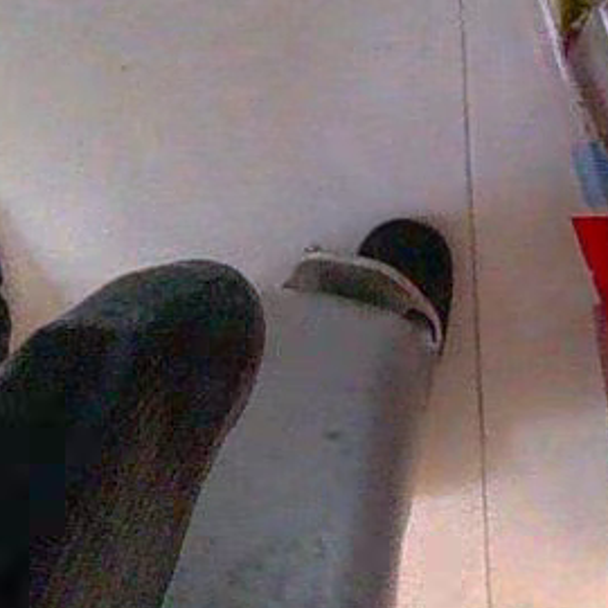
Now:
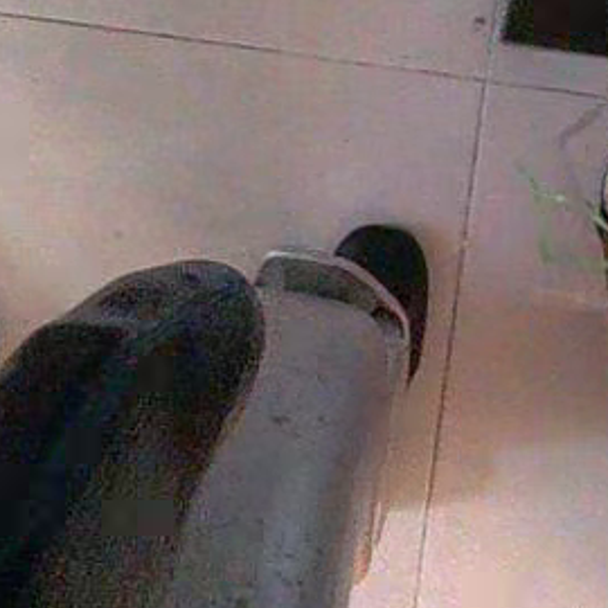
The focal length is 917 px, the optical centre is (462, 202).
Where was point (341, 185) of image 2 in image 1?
out of view
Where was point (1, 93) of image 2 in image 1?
out of view
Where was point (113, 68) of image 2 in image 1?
out of view
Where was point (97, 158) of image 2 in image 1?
out of view
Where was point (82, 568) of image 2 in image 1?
on the gripper
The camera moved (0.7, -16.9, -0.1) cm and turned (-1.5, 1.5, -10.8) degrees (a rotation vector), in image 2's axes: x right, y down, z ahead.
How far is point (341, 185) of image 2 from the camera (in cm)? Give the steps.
Same point in image 1: out of view, so can't triangulate
Depth ≈ 60.7 cm
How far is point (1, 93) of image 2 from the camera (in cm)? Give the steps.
Same point in image 1: out of view, so can't triangulate
Depth ≈ 59.6 cm
